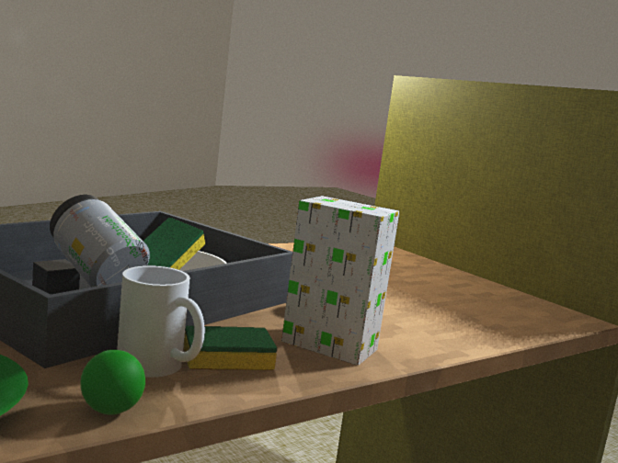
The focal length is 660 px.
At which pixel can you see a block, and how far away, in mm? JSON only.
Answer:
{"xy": [55, 276], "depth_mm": 817}

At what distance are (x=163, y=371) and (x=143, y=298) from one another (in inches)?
3.25

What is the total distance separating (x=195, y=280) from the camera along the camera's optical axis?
2.618ft

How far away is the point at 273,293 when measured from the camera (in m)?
0.932

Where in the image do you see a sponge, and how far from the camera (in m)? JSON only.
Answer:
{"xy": [173, 243], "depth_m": 0.856}

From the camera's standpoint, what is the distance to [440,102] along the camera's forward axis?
134.0cm

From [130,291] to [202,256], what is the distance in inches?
13.78

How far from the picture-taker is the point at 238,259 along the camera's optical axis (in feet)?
3.328

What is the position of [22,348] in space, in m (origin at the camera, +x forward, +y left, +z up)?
(0.673, 0.299, -0.123)

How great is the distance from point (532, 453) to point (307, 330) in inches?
24.99

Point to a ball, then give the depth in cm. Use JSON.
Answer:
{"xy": [112, 382], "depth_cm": 55.6}

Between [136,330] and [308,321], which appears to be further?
[308,321]

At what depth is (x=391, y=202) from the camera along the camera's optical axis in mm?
1452

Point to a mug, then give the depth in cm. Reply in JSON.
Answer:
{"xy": [157, 319], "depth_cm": 65.4}

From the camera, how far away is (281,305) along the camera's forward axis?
0.949 m

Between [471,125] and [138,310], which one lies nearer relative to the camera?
[138,310]

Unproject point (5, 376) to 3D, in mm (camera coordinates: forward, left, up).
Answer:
(593, 280, -134)

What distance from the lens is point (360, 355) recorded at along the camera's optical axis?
770 millimetres

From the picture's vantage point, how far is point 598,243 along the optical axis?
109.6cm

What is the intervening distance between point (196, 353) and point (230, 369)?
0.224 ft
